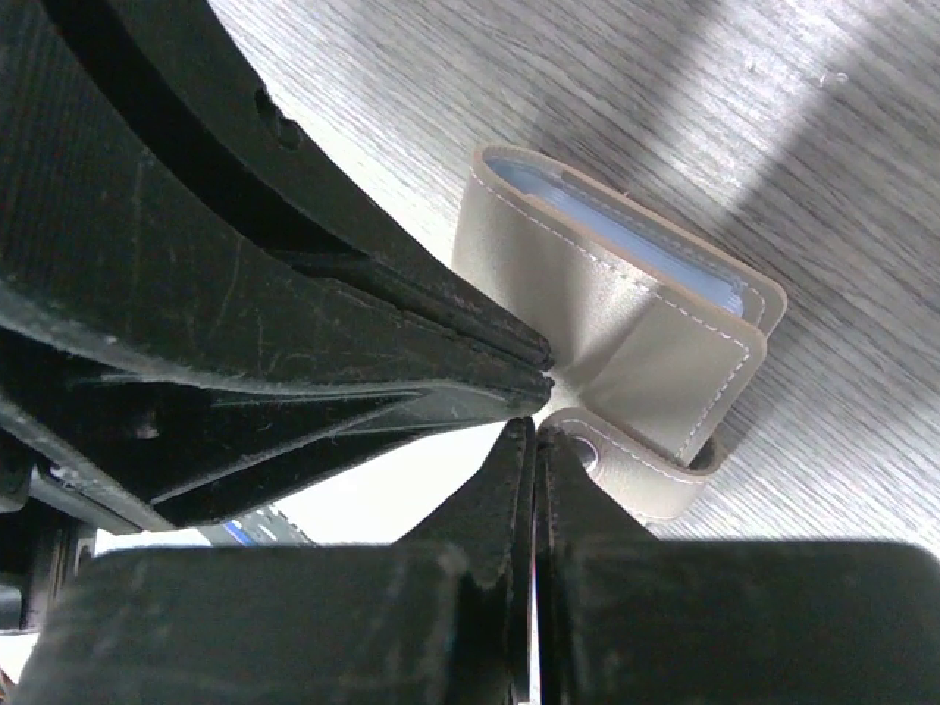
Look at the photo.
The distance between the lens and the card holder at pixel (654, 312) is 126 mm.
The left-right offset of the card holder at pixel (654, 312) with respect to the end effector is 24 mm to the right.
